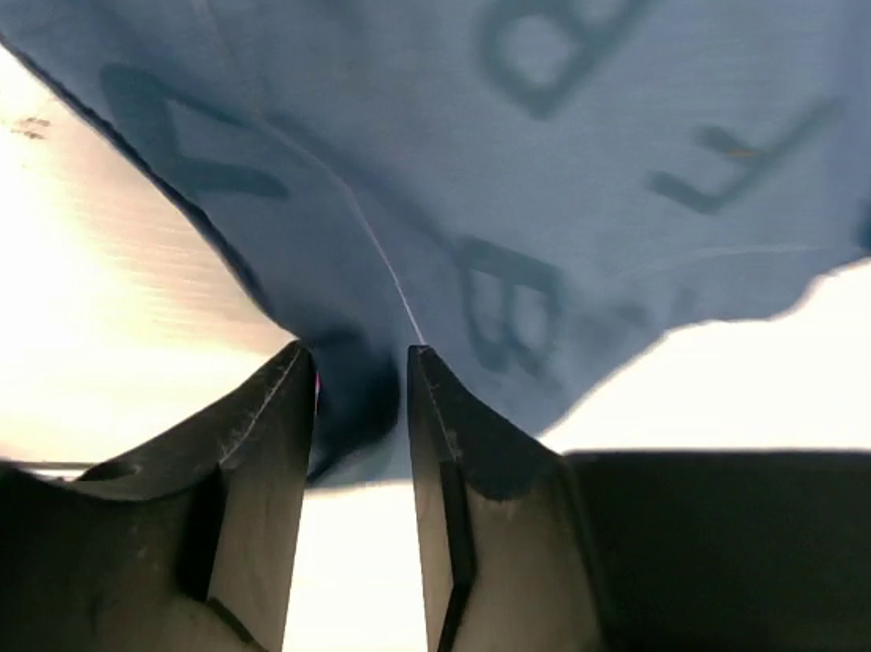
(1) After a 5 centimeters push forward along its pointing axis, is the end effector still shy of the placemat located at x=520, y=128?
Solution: yes
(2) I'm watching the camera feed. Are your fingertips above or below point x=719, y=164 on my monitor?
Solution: below
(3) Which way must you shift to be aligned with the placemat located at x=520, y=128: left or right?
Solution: right
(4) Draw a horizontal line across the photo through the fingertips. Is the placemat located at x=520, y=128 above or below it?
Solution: above
